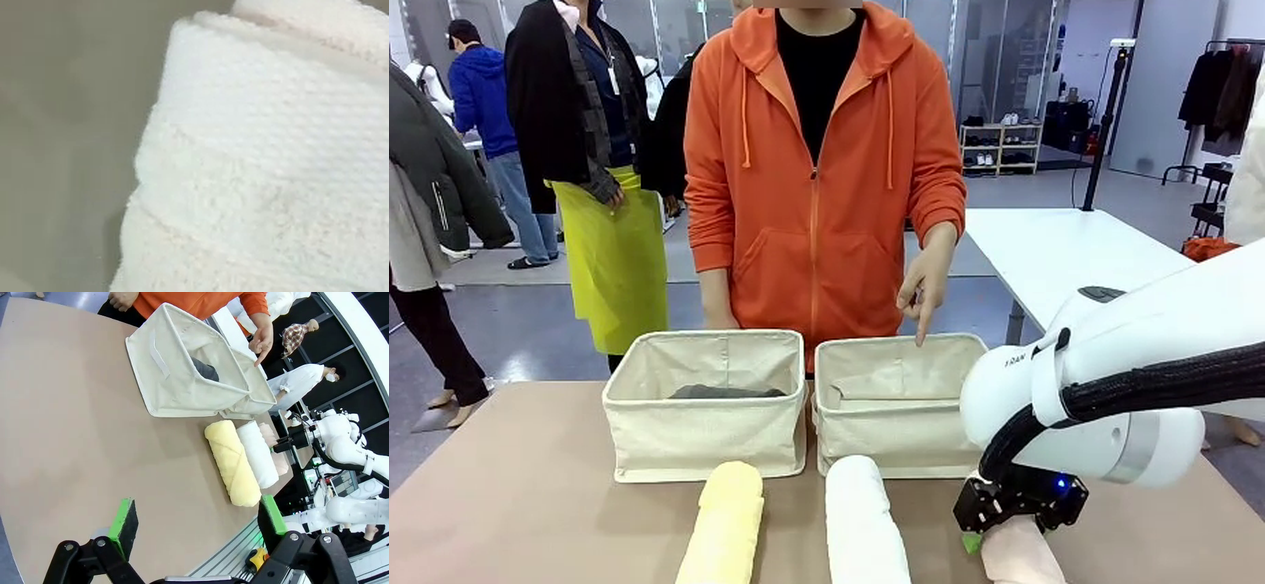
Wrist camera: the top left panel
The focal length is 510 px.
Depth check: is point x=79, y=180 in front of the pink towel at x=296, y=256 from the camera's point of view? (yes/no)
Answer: No
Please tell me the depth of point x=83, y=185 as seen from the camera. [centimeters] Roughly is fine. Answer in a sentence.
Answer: Measured from the camera, point x=83, y=185 is 16 cm away.
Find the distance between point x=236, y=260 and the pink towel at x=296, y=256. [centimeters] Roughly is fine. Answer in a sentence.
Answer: The estimated distance from the pink towel at x=296, y=256 to point x=236, y=260 is 1 cm.
